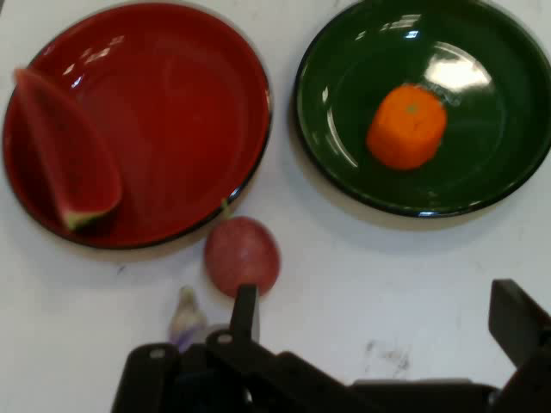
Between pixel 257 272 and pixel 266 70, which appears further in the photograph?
pixel 266 70

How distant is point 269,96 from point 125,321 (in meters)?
0.230

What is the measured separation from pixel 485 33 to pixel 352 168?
0.599ft

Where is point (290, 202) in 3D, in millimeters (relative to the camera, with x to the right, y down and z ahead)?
(13, -3, 462)

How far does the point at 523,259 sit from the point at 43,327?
40.1cm

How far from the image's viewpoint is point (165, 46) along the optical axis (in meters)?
0.518

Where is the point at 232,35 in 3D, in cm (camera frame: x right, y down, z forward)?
(-4.0, -15.9, 48.7)

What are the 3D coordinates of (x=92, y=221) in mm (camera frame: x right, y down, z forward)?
(-152, 13, 433)

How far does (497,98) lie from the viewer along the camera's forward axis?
47.9 centimetres

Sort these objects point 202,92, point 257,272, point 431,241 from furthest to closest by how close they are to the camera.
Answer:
point 202,92
point 431,241
point 257,272

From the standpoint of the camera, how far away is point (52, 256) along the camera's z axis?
461 millimetres

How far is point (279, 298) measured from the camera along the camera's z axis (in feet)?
1.420

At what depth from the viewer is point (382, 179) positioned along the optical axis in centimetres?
46.0

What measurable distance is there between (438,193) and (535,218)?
8.0cm

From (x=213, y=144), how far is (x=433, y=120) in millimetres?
196

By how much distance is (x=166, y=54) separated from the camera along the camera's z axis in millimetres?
517

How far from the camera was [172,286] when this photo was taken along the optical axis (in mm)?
443

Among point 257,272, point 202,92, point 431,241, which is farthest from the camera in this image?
point 202,92

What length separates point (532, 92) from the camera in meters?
0.467

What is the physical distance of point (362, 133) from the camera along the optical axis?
478 mm

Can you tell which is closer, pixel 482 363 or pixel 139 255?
pixel 482 363

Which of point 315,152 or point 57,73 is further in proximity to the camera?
point 57,73

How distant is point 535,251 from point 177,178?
0.311m
